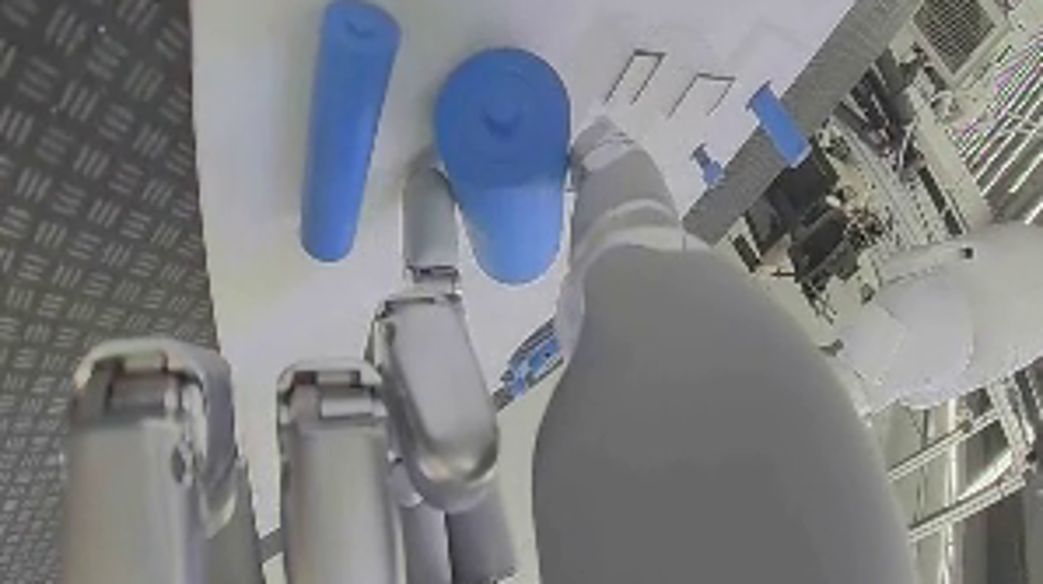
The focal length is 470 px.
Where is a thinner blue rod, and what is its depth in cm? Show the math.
Position in the image: (348, 131)
Edge pixels: (330, 261), (363, 1)
Span in pixels = sqrt((363 - 330)^2 + (261 - 1)^2) = 262 px
Actual span ≈ 4.9 cm
Distance from the camera = focal length * actual span / span in pixels = 470 * 4.9 / 262 = 8.8 cm
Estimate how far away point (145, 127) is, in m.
0.071
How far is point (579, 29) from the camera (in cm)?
12.8
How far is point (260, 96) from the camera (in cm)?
8.1
